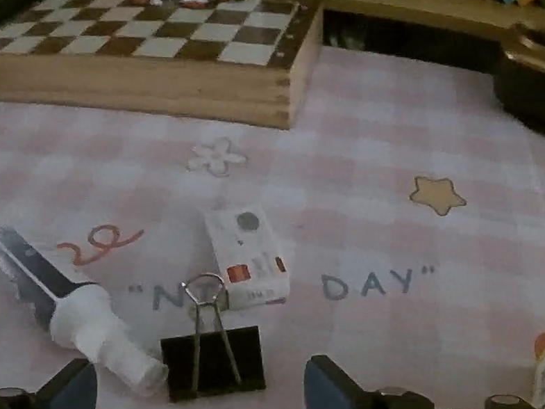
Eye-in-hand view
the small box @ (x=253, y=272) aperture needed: 30 mm
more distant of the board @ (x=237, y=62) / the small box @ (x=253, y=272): the board
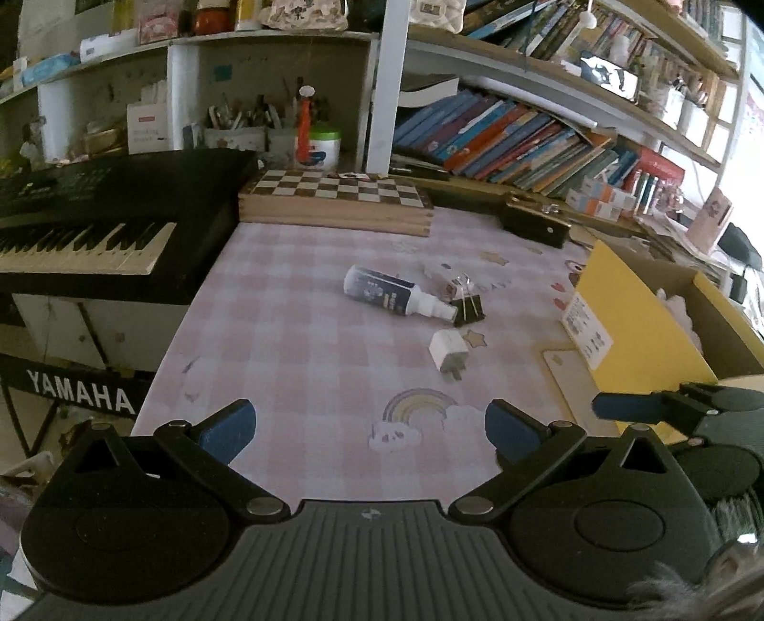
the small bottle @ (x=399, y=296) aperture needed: 34 mm
